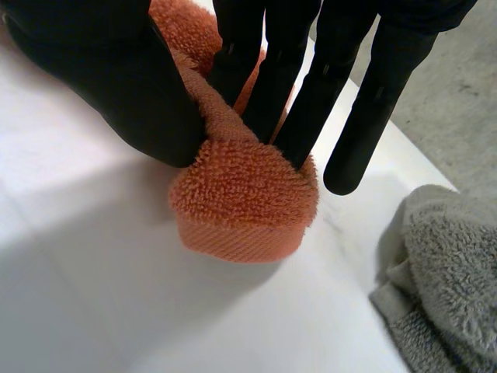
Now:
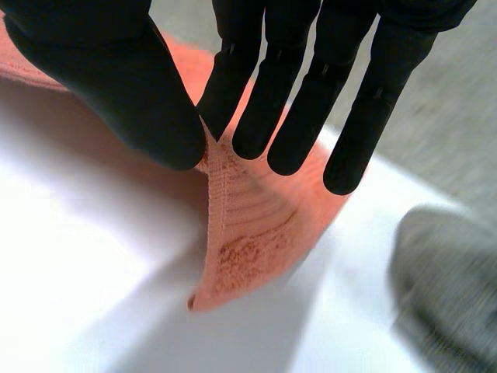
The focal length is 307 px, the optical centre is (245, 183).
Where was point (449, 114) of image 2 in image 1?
[495, 100]
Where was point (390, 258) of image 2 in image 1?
[387, 228]
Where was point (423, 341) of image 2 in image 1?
[399, 317]
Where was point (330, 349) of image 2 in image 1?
[294, 298]
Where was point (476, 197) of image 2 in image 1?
[491, 198]
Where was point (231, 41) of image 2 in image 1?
on the gripper
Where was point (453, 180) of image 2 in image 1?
[472, 174]
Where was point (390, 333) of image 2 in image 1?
[365, 301]
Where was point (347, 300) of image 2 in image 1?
[328, 254]
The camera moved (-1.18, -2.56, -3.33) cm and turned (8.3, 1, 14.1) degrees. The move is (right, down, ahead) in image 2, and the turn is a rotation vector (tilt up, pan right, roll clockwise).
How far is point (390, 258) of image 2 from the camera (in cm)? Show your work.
Same point in image 1: (387, 228)
Lens distortion: small
Corrected for the turn = (387, 228) rotated by (-8.3, -1, -14.1) degrees = (396, 237)
Parallax in y = 237 - 258 = -21 px
Pixels from centre = 237 - 183 = 54 px
Depth = (focal length · move down - pixels from centre · move ahead) / parallax = (307 · (-2.56) - 54 · (-3.33)) / (-21) = (-785.92 - (-179.82)) / (-21) = -606.1 / (-21) = 28.9 cm
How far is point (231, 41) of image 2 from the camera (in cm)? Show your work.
Same point in image 1: it moves with the camera, so can't triangulate
Depth ≈ 12.5 cm
